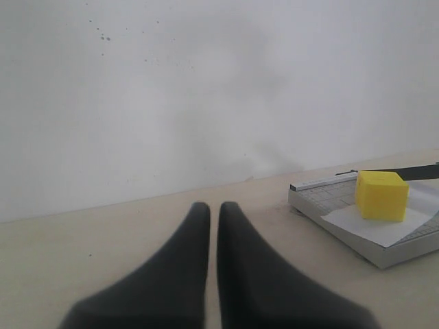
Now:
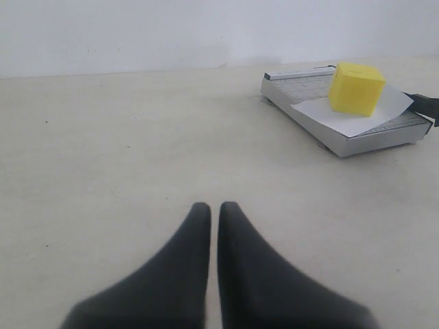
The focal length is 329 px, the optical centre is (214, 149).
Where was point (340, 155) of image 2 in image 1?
[381, 267]
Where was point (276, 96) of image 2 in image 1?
[304, 206]
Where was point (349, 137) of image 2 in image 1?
[385, 247]
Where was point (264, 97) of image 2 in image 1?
[293, 208]
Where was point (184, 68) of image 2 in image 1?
[213, 186]
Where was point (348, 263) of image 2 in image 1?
out of view
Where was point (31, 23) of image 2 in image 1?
[80, 165]
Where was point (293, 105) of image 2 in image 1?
[322, 217]
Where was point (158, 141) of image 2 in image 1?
hidden
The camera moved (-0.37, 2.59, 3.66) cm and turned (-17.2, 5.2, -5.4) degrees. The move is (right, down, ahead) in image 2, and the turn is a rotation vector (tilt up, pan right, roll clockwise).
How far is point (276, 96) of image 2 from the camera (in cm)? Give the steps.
In image 1: (304, 206)
Lens distortion: small
With the camera's turn undone = (304, 206) rotated by (17.2, -5.2, 5.4) degrees = (271, 113)
Disparity in y = 113 - 96 = 17 px
Pixels from centre = 113 - 149 = -36 px
Depth = (focal length · move down - pixels from centre · move ahead) / disparity = (329 · 2.59 - (-36) · 3.66) / 17 = (852.11 - (-131.76)) / 17 = 983.87 / 17 = 57.9 cm
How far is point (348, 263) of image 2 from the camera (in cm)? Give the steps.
In image 1: out of view, so can't triangulate
Estimated depth ≈ 33.2 cm
